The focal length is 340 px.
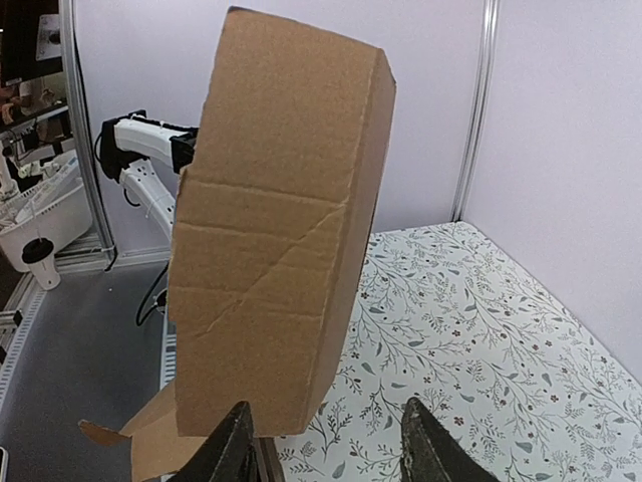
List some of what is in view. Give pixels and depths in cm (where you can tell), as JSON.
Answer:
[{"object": "white bin", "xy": [35, 225], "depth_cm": 66.8}, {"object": "upright panel", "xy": [271, 241]}]

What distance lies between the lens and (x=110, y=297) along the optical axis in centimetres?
65.8

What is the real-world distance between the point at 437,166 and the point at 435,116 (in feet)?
0.497

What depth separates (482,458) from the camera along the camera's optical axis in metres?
0.396

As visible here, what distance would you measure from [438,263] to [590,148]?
0.463m

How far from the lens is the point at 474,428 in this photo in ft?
1.449

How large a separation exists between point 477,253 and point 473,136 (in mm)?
346

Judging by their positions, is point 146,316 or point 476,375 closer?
point 476,375

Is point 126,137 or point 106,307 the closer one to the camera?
point 126,137

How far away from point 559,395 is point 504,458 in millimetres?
183

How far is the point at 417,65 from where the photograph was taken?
2.527ft

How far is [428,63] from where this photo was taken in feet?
2.544

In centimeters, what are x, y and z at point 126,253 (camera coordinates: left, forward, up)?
(50.6, 78.8, -3.7)

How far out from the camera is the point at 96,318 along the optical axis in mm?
599

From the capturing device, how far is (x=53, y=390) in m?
0.437

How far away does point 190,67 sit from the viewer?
627 millimetres

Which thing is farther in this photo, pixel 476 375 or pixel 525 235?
pixel 525 235

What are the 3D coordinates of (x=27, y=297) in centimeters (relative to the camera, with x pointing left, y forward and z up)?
(72.6, 61.6, -14.4)
